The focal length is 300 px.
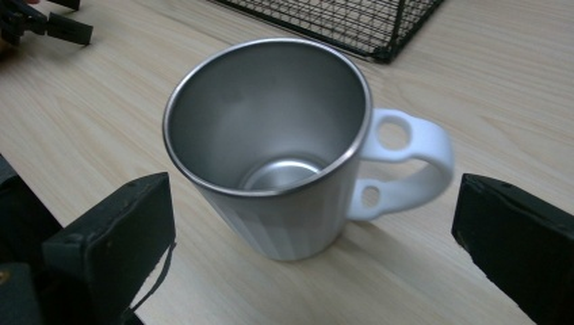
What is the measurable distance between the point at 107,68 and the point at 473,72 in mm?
362

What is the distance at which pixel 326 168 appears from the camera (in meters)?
0.102

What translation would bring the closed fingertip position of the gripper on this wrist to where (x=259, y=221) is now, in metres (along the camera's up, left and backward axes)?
(-0.018, 0.020, -0.009)

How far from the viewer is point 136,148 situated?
24.8cm

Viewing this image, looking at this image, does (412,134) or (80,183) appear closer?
(412,134)

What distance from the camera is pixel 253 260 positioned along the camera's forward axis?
0.608 ft

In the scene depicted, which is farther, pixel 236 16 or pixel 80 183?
pixel 236 16

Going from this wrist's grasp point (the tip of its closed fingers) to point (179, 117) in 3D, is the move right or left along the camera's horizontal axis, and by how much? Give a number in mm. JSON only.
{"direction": "left", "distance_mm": 56}

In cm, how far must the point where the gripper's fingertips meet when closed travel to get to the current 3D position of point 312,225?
3.2

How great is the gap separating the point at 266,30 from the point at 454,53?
0.190m

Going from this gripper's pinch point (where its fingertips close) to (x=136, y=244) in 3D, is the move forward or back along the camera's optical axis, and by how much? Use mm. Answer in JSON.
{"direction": "back", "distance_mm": 44}

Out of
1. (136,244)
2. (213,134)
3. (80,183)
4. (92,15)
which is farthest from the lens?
(92,15)

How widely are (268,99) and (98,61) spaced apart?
0.879 ft

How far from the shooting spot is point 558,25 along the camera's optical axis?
10.93 inches

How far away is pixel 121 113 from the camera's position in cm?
27.4

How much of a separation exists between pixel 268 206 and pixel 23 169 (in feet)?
0.844

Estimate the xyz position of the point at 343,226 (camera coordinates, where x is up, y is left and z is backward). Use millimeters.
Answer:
(-42, -37, -191)

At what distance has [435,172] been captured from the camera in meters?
0.139

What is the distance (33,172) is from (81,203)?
64 millimetres

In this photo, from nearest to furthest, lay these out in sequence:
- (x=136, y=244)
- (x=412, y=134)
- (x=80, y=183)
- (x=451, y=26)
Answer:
(x=136, y=244) → (x=412, y=134) → (x=80, y=183) → (x=451, y=26)

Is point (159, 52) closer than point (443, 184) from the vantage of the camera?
No

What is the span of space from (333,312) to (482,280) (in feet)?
0.286

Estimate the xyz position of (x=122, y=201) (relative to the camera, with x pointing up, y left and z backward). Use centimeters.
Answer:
(-0.9, 3.8, -6.8)

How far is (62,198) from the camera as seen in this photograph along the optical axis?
0.747ft

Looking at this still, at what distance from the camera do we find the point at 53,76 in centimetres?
31.7

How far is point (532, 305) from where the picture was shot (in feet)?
0.217

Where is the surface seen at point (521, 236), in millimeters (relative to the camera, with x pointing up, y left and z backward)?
(-17, -54, -67)
